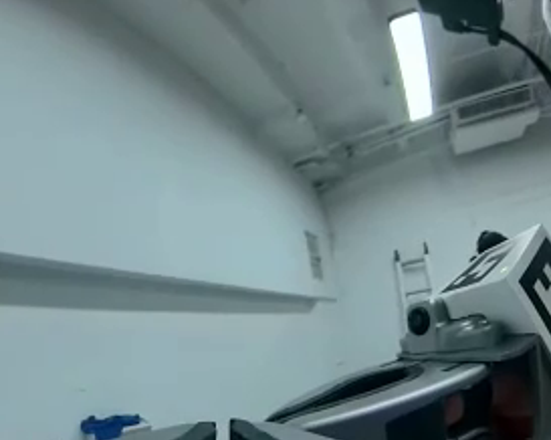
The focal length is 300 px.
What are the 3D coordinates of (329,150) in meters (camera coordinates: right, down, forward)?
(0.623, -0.794, 3.535)

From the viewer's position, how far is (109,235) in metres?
1.222

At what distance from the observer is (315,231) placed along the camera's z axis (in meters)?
3.727

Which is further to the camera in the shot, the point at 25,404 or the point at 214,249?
the point at 214,249

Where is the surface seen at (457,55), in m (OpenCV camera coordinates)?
(1.845, -1.681, 2.838)

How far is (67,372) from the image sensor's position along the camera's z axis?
37.20 inches

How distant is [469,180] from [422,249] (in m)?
1.026

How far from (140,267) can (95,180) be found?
0.455 meters

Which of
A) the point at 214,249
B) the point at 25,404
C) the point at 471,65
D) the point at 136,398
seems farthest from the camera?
the point at 471,65

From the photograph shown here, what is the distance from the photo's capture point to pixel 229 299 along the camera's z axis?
2066 millimetres

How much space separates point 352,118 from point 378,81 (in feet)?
1.749

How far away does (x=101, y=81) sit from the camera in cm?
144.1

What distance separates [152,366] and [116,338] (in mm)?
257

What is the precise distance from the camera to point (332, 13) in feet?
7.408

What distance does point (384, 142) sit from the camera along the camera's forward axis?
3.589m

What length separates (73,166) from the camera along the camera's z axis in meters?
1.154

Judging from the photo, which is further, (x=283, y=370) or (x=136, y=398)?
(x=283, y=370)

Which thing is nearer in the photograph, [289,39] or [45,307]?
[45,307]

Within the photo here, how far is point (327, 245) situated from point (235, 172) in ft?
6.537

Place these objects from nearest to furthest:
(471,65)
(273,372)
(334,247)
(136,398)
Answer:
(136,398), (273,372), (471,65), (334,247)

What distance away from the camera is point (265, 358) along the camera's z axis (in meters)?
2.229

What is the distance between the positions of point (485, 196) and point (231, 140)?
9.958 feet

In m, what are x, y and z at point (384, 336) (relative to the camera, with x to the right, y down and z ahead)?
(1.353, 1.359, 3.495)
